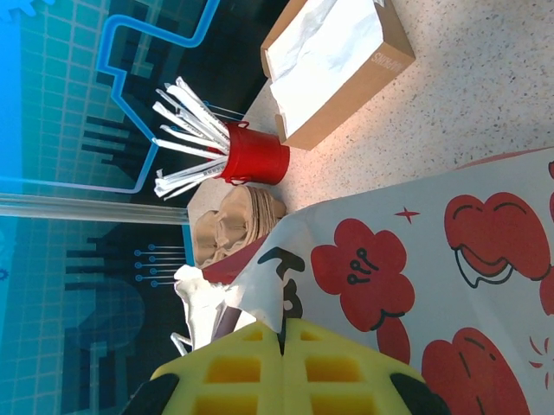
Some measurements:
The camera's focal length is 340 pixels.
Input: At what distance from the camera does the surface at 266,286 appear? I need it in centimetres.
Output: 9.4 cm
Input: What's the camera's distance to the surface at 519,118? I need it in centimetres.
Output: 30.1 cm
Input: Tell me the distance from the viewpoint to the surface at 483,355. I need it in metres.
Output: 0.128 m
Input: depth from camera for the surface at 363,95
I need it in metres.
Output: 0.439 m
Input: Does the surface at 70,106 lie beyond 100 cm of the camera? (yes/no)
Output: no
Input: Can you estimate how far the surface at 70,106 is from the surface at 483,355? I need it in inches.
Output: 29.8 in
